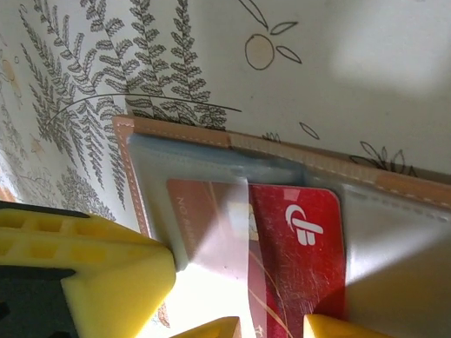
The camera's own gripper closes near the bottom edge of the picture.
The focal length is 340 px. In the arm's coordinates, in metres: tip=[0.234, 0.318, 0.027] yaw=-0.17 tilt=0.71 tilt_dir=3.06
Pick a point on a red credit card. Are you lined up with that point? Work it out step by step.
Red credit card: at (296, 271)
Going straight down, the gripper lands at: (292, 312)
Offset right in the image: about 0.001 m
Offset up in the image: about 0.015 m
Image right, in the arm's axes = (cos(yaw), sin(yaw)) = (cos(-0.17), sin(-0.17)) = (0.986, -0.169)
Image up, in the arm's axes = (-sin(yaw), cos(yaw)) = (0.169, 0.986)
Move = offset right * image right + offset up * image up = 0.001 * (0.986, -0.169) + 0.015 * (0.169, 0.986) = (0.004, 0.015) m
New position = tip + move = (0.234, 0.318) + (0.004, 0.015) = (0.238, 0.333) m
Distance to move = sqrt(0.004^2 + 0.015^2) = 0.016 m
Lined up (within 0.02 m)? 0.016 < 0.02, so yes
